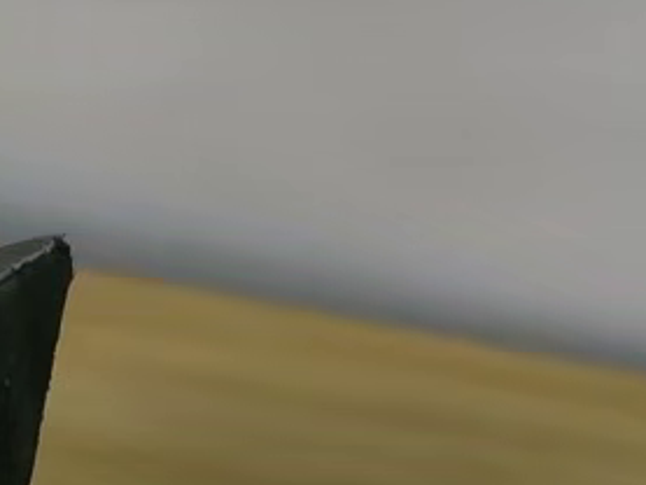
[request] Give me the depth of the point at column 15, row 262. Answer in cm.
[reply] 9.0
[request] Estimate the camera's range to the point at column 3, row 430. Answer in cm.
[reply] 8.2
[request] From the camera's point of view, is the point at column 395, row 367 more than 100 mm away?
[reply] Yes
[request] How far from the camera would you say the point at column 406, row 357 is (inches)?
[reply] 10.5
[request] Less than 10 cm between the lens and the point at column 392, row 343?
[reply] No
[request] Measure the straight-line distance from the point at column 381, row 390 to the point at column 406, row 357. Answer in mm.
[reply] 15
